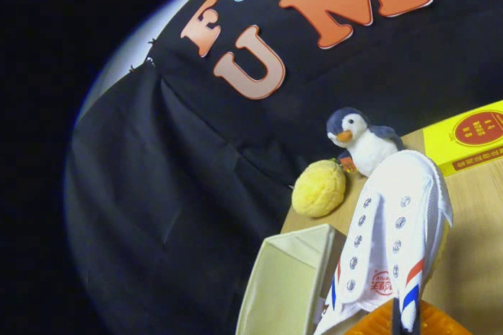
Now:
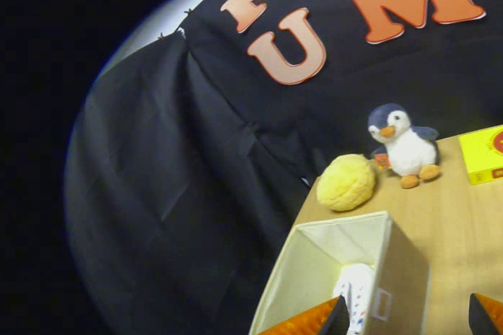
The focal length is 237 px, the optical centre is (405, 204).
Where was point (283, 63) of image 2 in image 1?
[248, 80]
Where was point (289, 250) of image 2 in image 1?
[261, 262]
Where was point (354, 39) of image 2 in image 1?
[307, 47]
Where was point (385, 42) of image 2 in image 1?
[337, 45]
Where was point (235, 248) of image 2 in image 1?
[235, 259]
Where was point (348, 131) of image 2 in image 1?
[322, 136]
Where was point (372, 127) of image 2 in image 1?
[329, 134]
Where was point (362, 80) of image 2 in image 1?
[324, 85]
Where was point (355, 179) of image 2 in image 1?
[323, 186]
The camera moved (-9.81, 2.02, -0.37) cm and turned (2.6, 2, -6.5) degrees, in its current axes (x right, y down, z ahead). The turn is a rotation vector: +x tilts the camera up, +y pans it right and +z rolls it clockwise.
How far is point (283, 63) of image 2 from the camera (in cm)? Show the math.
In image 1: (248, 80)
Lens distortion: too large to triangulate
Depth by eye ≈ 62.1 cm
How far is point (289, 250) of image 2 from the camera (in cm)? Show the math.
In image 1: (261, 262)
Lens distortion: too large to triangulate
Depth by eye ≈ 34.6 cm
